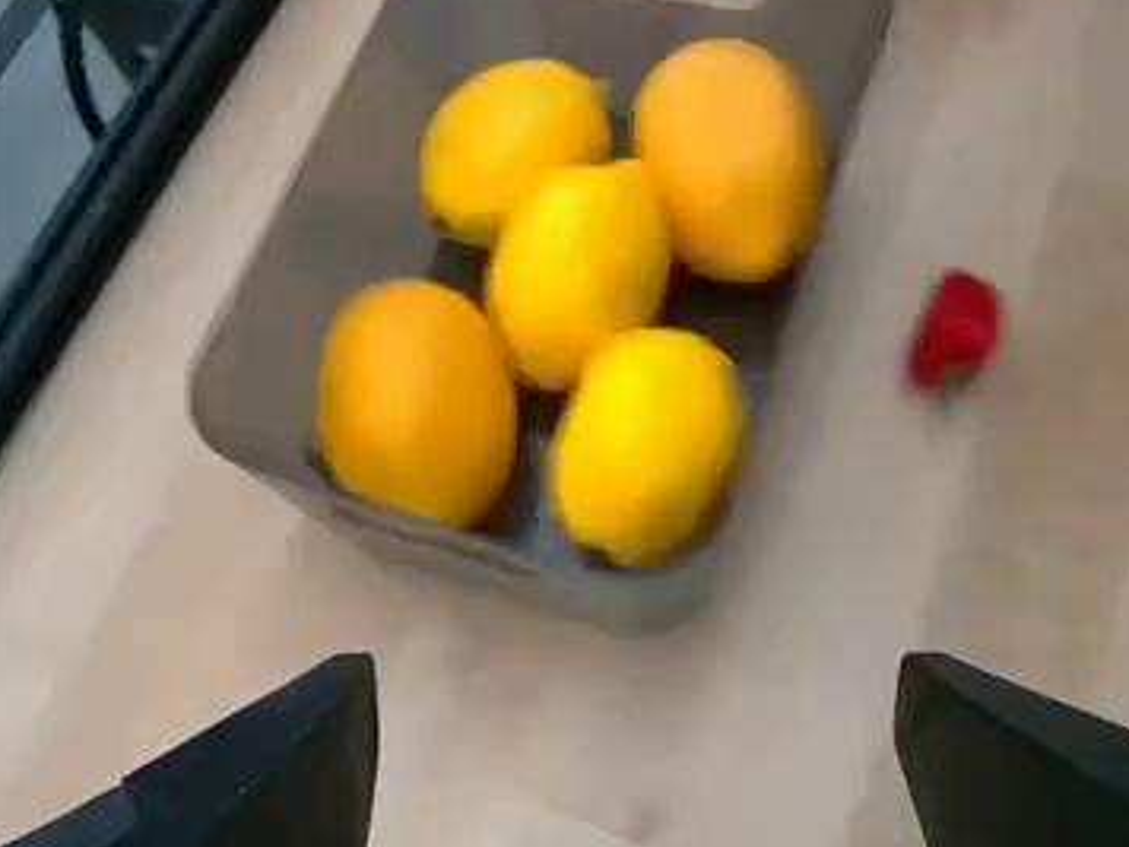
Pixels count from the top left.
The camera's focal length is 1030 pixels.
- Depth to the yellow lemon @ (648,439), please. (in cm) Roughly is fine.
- Its depth is about 27 cm.
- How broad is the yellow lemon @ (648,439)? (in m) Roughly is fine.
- I'd estimate 0.05 m.
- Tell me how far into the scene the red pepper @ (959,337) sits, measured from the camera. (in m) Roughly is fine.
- 0.30 m.
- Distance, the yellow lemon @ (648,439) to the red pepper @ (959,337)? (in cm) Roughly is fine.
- My estimate is 10 cm.
